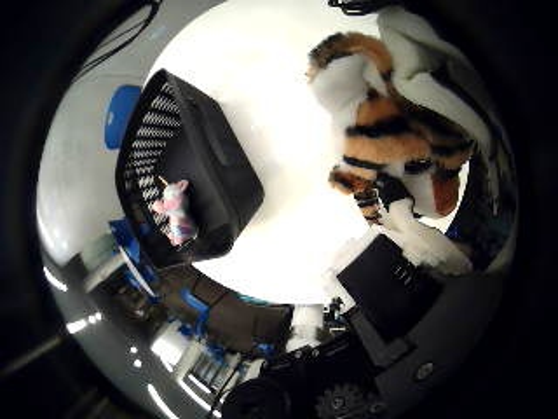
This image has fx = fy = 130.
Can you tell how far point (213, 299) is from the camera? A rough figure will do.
Point (213, 299) lies at roughly 79 inches from the camera.
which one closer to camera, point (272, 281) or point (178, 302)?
Of point (272, 281) and point (178, 302), the lower depth value goes to point (272, 281).
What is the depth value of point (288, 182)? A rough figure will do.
Seen from the camera, point (288, 182) lies at a depth of 9 inches.
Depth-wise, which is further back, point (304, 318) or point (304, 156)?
Of point (304, 318) and point (304, 156), the more distant from the viewpoint is point (304, 318).
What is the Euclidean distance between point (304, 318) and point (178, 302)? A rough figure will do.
As the crow flies, point (304, 318) to point (178, 302) is 198 inches.
